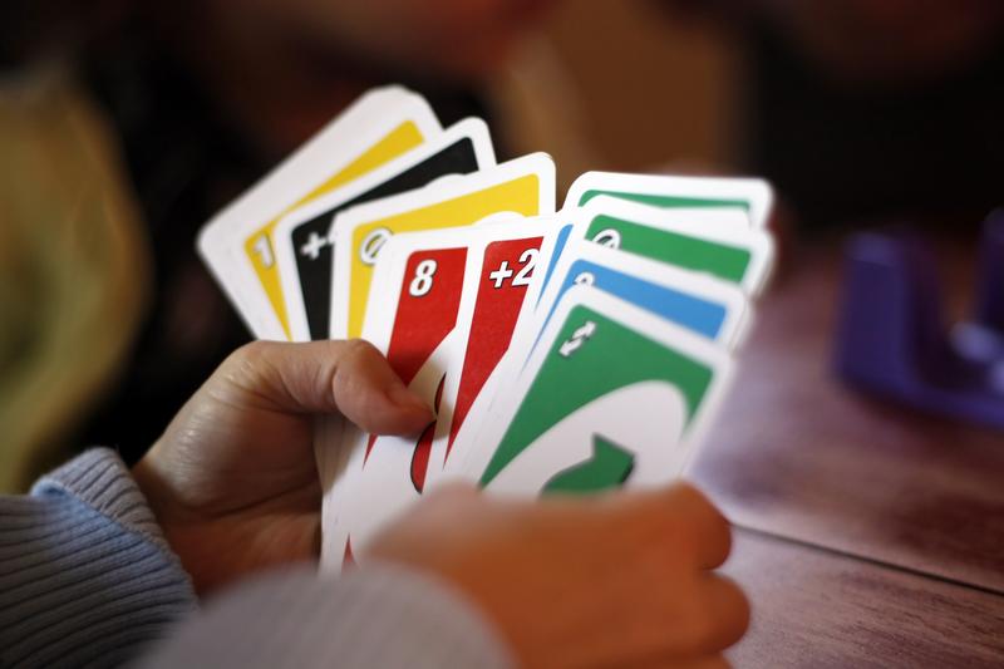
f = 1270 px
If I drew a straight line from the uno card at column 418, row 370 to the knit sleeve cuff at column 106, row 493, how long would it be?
About 9.3 centimetres
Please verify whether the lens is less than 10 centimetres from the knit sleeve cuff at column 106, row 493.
No
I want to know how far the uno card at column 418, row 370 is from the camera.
About 32.7 centimetres
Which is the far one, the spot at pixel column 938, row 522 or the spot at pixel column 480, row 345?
The spot at pixel column 938, row 522
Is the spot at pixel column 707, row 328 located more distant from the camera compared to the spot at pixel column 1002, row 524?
No
